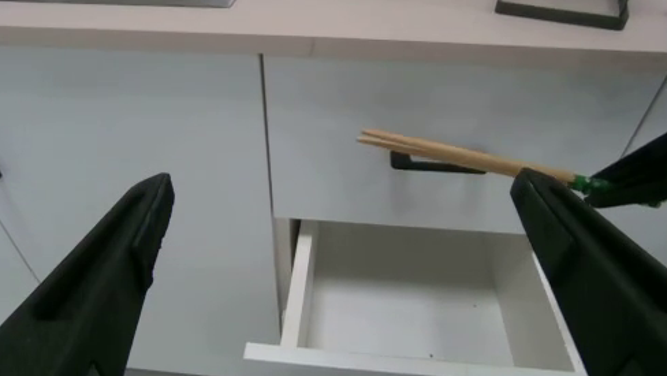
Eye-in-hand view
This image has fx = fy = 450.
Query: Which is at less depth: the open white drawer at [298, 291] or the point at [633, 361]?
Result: The point at [633, 361]
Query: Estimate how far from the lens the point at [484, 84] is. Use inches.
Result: 17.2 inches
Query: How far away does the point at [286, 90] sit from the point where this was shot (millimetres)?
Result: 450 millimetres
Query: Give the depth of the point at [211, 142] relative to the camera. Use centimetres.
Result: 49.2 centimetres
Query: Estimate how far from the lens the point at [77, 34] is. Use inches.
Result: 16.1 inches
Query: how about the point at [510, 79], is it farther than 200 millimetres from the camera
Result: Yes
